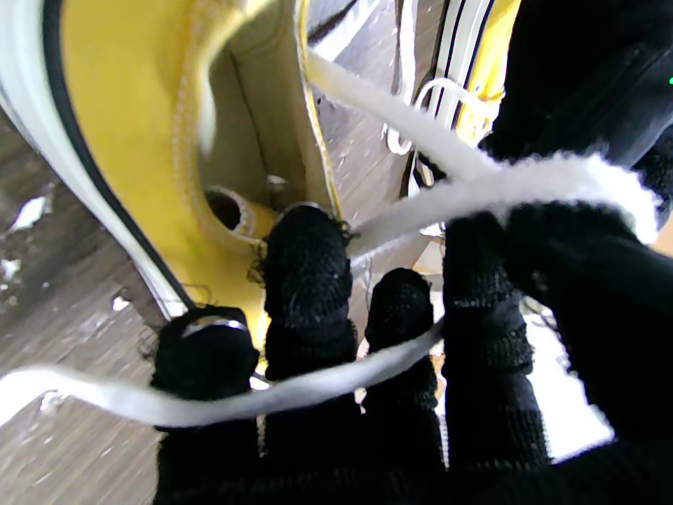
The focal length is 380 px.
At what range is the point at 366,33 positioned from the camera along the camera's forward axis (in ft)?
0.706

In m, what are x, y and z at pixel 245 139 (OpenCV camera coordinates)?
(-0.035, -0.044, 0.152)

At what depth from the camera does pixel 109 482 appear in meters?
0.190

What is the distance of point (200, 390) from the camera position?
83 millimetres

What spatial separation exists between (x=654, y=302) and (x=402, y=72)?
26.1 centimetres

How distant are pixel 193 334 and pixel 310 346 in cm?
2.5

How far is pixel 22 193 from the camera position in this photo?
4.31 inches

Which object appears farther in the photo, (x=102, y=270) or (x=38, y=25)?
(x=102, y=270)

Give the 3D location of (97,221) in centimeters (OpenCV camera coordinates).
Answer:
(-8.0, -1.0, 13.3)

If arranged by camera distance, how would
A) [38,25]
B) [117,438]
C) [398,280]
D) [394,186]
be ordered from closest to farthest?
[38,25] → [398,280] → [117,438] → [394,186]

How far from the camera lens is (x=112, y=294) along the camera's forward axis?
15.0 centimetres

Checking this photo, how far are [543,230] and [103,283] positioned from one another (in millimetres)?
145

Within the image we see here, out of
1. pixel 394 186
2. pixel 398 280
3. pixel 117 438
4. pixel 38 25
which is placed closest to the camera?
pixel 38 25

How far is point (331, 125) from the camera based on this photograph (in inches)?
8.77

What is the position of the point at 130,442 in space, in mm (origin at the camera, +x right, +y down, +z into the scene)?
(-101, 94, 193)

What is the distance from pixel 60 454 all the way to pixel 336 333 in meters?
0.143

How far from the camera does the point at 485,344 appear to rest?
0.098 metres

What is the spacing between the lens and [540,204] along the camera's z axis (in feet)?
0.262

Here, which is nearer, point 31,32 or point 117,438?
point 31,32

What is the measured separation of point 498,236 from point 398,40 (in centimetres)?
21.0

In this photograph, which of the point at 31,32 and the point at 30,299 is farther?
the point at 30,299

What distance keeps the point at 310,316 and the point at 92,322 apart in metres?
0.105

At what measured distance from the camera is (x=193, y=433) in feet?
0.275
